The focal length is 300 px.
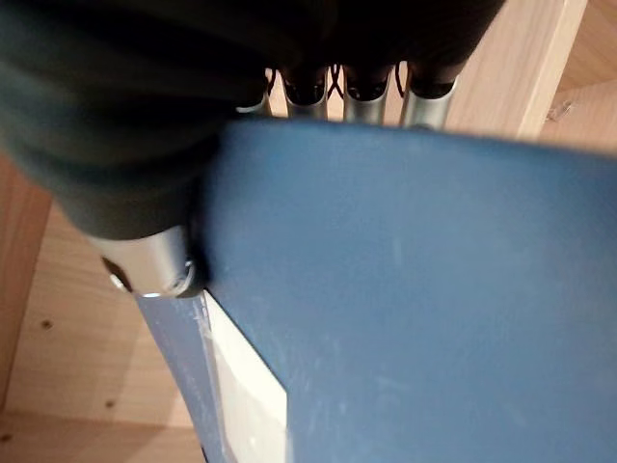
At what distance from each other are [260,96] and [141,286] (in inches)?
2.52

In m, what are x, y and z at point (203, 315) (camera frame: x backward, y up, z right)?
(-0.112, -0.025, -0.033)

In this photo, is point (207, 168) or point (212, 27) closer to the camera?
point (212, 27)

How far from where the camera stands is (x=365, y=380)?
0.206 feet

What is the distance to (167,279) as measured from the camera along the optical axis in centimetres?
9.0

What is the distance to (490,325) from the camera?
0.043 m

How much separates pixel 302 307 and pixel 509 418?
0.133ft

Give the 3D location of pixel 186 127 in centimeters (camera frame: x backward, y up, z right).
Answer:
(-5.9, 2.3, -2.1)

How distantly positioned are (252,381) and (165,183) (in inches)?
2.70

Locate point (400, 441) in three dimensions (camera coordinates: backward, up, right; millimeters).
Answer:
(-61, -38, 21)

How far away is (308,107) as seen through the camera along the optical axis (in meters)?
0.116

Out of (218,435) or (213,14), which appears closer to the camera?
(213,14)

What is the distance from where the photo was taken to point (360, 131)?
0.048 meters

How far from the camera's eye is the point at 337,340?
0.214 feet

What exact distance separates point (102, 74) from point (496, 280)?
2.47 inches

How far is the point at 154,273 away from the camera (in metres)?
0.087

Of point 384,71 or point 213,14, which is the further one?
point 384,71

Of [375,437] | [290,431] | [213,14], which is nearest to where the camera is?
[213,14]

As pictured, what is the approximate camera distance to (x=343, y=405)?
0.070 metres

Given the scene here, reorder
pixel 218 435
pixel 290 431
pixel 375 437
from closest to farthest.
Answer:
pixel 375 437 < pixel 290 431 < pixel 218 435

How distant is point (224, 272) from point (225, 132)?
40mm

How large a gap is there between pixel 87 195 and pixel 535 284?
0.077 m

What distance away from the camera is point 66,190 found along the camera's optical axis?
6.0cm
